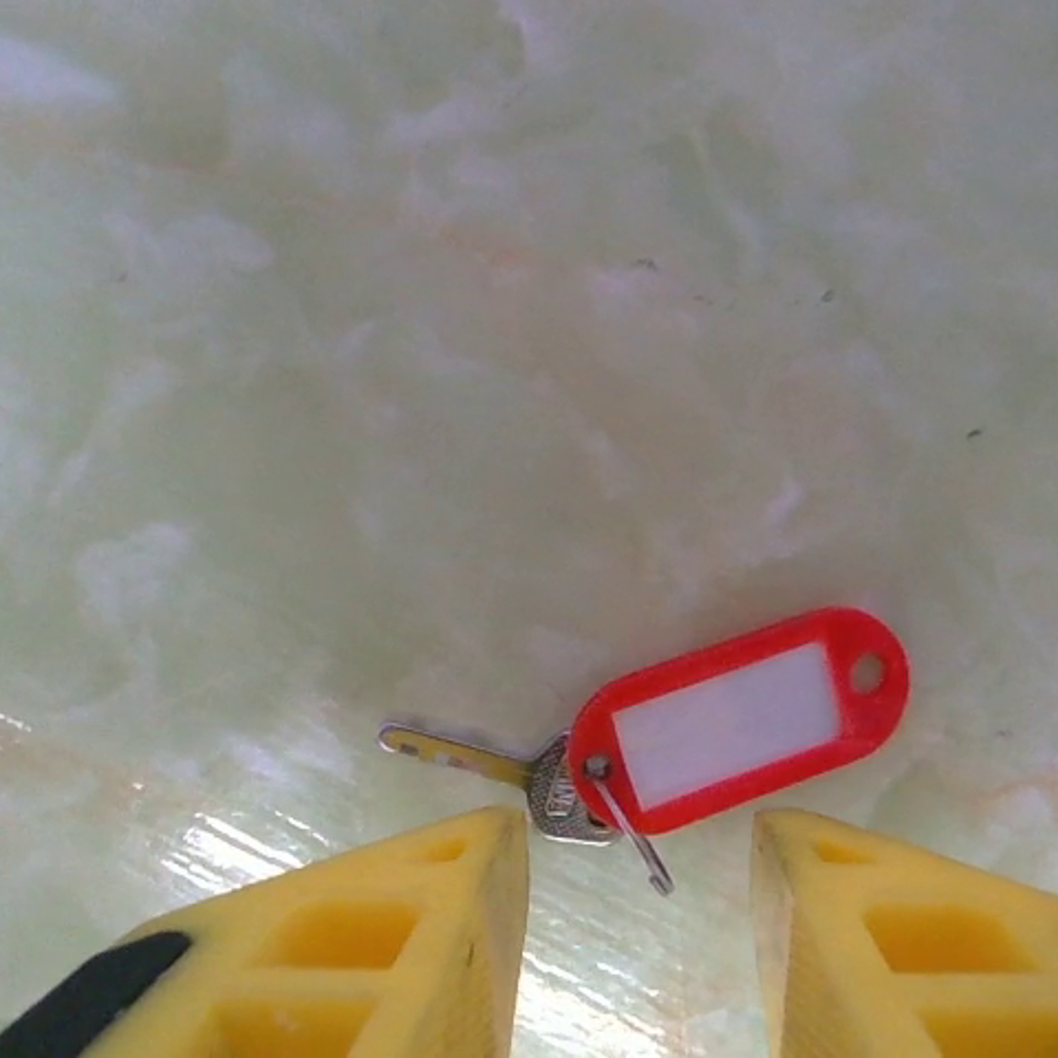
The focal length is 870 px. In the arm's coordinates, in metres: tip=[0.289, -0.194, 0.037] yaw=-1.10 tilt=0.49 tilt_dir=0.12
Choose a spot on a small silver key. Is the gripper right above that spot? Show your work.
Small silver key: at (474, 759)
Going straight down, the gripper lands at: (612, 746)
Error right in the picture ≈ -0.018 m
Error up in the picture ≈ -0.002 m
Picture right, in the arm's axes = (cos(yaw), sin(yaw)) = (cos(-1.10), sin(-1.10)) = (0.454, -0.891)
Picture up, in the arm's axes = (-sin(yaw), cos(yaw)) = (0.891, 0.454)
Move = error right × picture right + error up × picture up = -0.018 × (0.454, -0.891) + (-0.002) × (0.891, 0.454) = (-0.010, 0.015) m
Goal = tip + move = (0.289, -0.194) + (-0.010, 0.015) = (0.279, -0.179) m
Distance to move = √((-0.010)² + 0.015²) = 0.018 m
Lined up (within 0.02 m)? 0.018 < 0.02, so yes
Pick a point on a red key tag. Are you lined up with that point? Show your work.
Red key tag: at (743, 715)
Going straight down, the gripper lands at: (612, 746)
Error right in the picture ≈ 0.019 m
Error up in the picture ≈ 0.003 m
Picture right, in the arm's axes = (cos(yaw), sin(yaw)) = (cos(-1.10), sin(-1.10)) = (0.454, -0.891)
Picture up, in the arm's axes = (-sin(yaw), cos(yaw)) = (0.891, 0.454)
Move = error right × picture right + error up × picture up = 0.019 × (0.454, -0.891) + 0.003 × (0.891, 0.454) = (0.011, -0.016) m
Goal = tip + move = (0.289, -0.194) + (0.011, -0.016) = (0.300, -0.210) m
Distance to move = √(0.011² + (-0.016)²) = 0.019 m
Lined up (within 0.02 m)? 0.019 < 0.02, so yes
